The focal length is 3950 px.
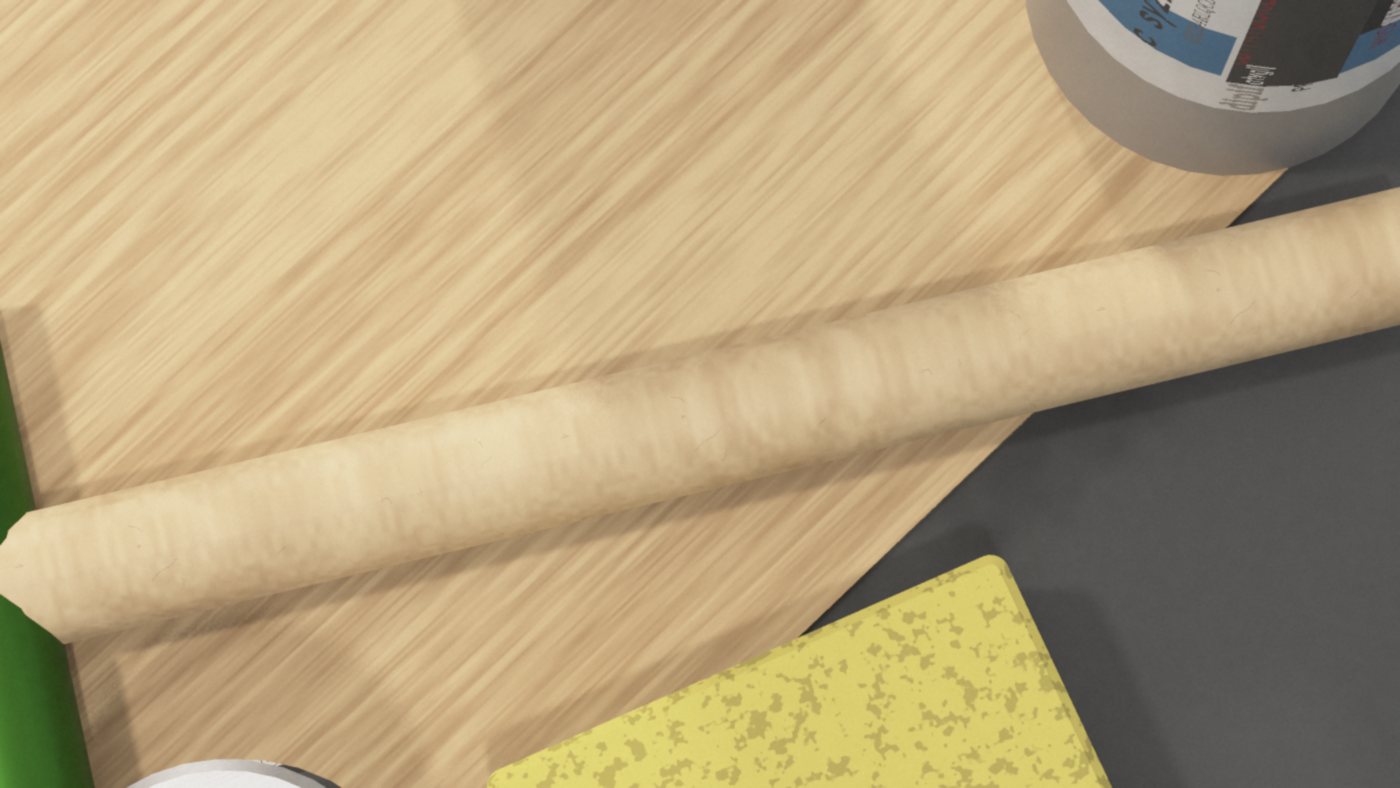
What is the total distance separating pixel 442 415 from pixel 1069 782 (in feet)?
0.43

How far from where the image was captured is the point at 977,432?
72.7 cm

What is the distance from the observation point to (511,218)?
0.74m

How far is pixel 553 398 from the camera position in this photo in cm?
70.6

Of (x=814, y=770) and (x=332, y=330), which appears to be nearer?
(x=814, y=770)

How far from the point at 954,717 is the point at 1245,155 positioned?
12.3cm

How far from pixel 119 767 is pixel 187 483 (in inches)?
2.13

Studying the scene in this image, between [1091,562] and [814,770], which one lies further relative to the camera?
[1091,562]

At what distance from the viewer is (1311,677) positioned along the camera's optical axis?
0.72 m

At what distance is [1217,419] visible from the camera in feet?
2.39

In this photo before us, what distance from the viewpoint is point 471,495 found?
2.295ft

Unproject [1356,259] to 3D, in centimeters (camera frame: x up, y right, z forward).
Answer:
(2.4, 11.8, 70.9)

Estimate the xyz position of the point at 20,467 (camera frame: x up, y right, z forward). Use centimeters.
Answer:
(-1.3, -12.2, 70.8)

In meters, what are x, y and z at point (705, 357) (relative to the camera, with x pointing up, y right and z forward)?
(0.007, 0.001, 0.709)

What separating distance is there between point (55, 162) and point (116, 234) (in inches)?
0.72

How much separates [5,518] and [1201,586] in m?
0.22

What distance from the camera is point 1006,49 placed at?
2.441 ft

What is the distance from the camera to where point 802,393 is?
0.70 meters

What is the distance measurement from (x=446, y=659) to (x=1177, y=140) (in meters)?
0.16

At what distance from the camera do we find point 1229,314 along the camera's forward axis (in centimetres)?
70.8
